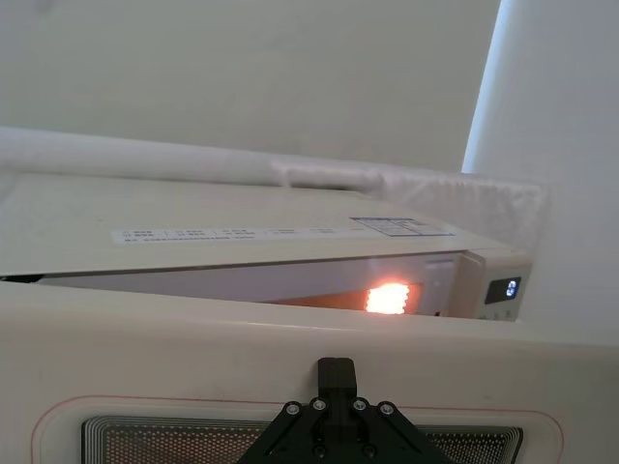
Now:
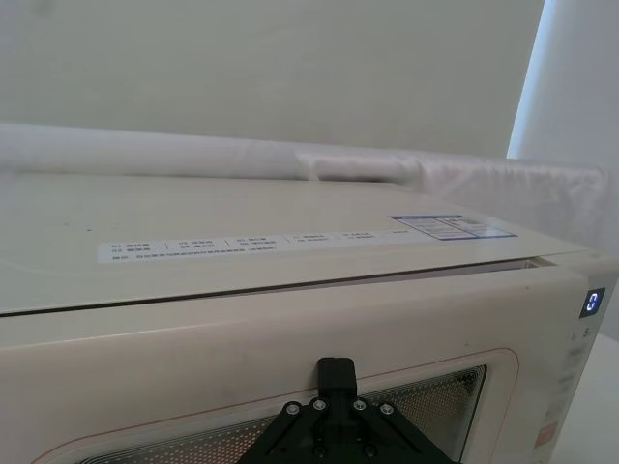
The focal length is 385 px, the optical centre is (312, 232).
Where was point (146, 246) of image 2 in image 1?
[150, 233]
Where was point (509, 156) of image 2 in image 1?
[463, 170]
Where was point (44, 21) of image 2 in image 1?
[43, 36]
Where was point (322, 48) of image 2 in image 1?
[295, 69]
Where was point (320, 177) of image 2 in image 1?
[292, 184]
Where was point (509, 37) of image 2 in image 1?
[462, 65]
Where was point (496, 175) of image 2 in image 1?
[449, 187]
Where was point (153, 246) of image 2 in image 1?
[155, 233]
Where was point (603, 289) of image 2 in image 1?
[518, 278]
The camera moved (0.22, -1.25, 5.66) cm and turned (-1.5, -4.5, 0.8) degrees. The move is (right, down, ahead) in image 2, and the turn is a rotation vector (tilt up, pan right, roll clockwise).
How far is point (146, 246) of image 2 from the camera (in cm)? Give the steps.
Match in image 1: (150, 233)
Lens distortion: small
With the camera's turn undone = (150, 233) rotated by (1.5, 4.5, -0.8) degrees = (184, 225)
Shift in x = 184 - 146 = 38 px
Pixels from centre = 184 - 312 = -128 px
Depth = (focal length * move right - pixels from centre * move ahead) / shift = (385 * 0.22 - (-128) * 5.66) / 38 = (84.7 - (-724.48)) / 38 = 809.18 / 38 = 21.3 cm
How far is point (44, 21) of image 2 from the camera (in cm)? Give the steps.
Match in image 1: (43, 36)
Lens distortion: small
With the camera's turn undone = (43, 36) rotated by (1.5, 4.5, -0.8) degrees = (80, 37)
Shift in x = 80 - 44 = 36 px
Pixels from centre = 80 - 312 = -232 px
Depth = (focal length * move right - pixels from centre * move ahead) / shift = (385 * 0.22 - (-232) * 5.66) / 36 = (84.7 - (-1313.12)) / 36 = 1397.82 / 36 = 38.8 cm
